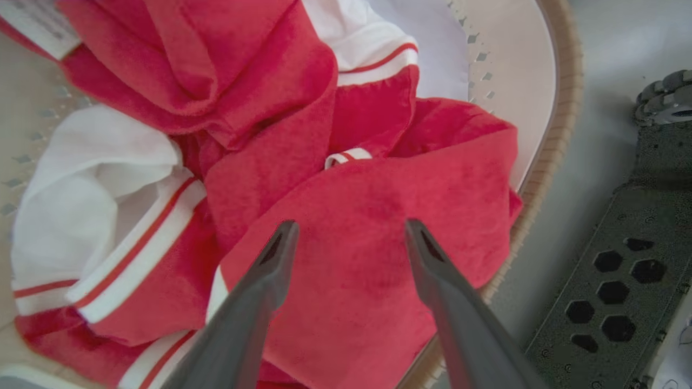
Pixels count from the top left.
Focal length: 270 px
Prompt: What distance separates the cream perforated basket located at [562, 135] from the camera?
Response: 127 mm

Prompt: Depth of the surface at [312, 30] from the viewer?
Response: 140 mm

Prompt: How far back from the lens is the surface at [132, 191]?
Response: 132 mm

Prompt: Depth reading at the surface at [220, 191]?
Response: 135 mm

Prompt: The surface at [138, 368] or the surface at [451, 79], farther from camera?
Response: the surface at [451, 79]

